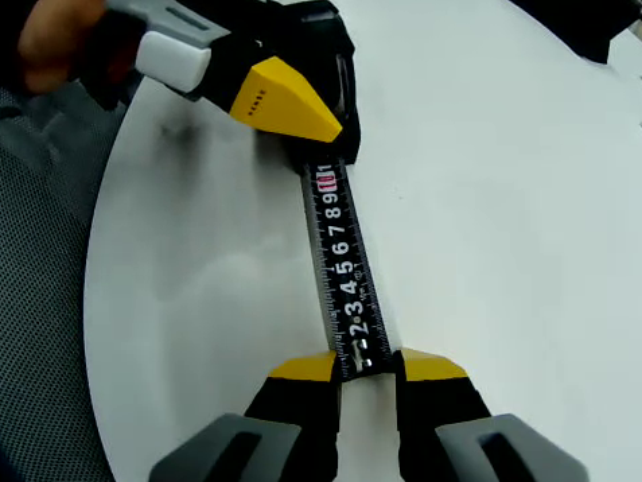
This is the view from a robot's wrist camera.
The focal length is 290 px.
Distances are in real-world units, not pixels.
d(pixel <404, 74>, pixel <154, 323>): 10.2 inches.
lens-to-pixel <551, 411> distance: 3.8 inches.
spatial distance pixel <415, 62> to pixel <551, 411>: 11.1 inches.
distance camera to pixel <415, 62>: 8.0 inches.
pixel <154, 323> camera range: 5.9 inches.
